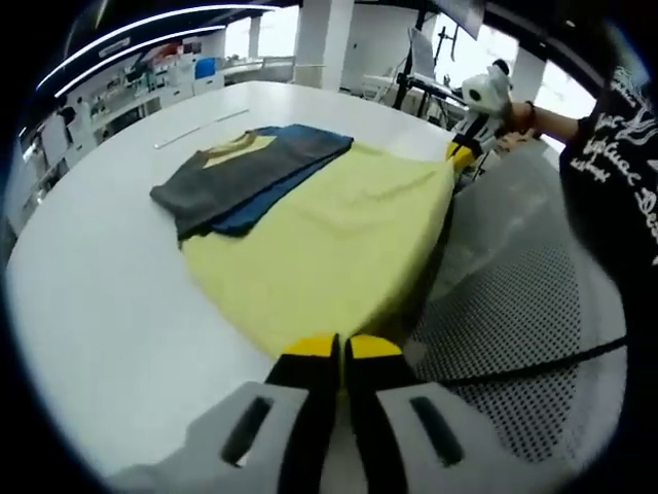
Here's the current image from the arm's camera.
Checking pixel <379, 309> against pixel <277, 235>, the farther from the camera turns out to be pixel <277, 235>.
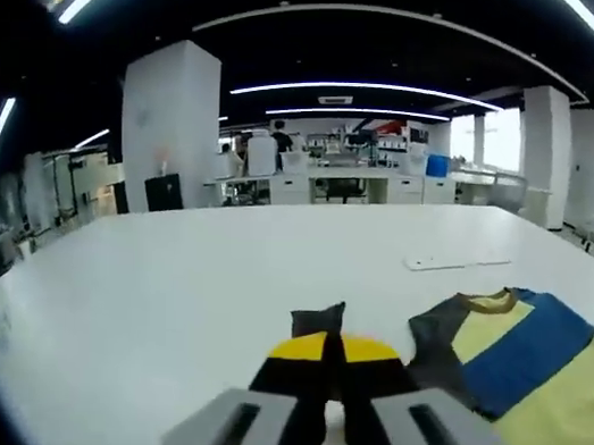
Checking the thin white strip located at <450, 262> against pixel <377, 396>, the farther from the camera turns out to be the thin white strip located at <450, 262>.
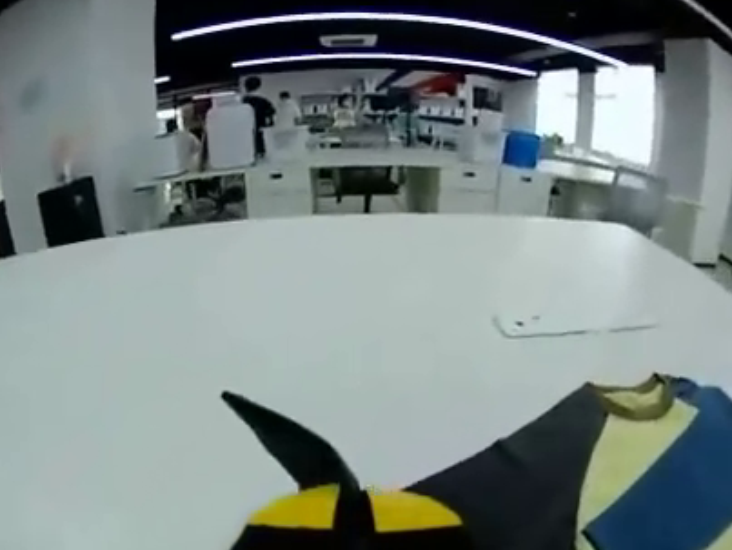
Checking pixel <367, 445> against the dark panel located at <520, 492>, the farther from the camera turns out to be pixel <367, 445>.
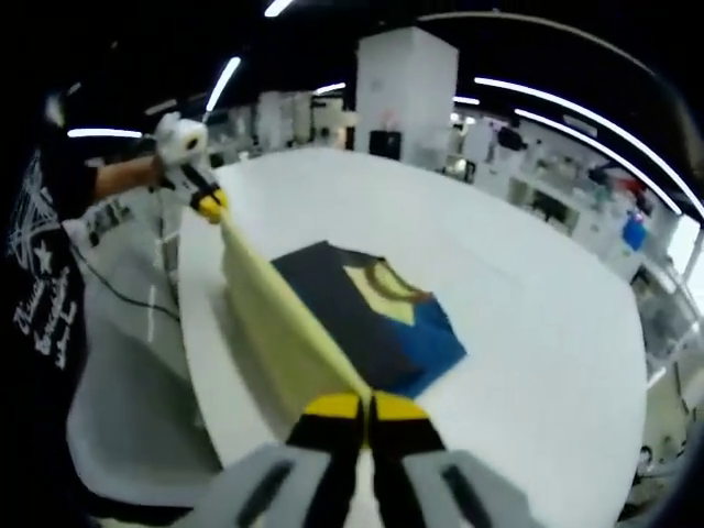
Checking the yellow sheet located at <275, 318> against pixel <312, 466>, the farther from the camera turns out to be the yellow sheet located at <275, 318>.
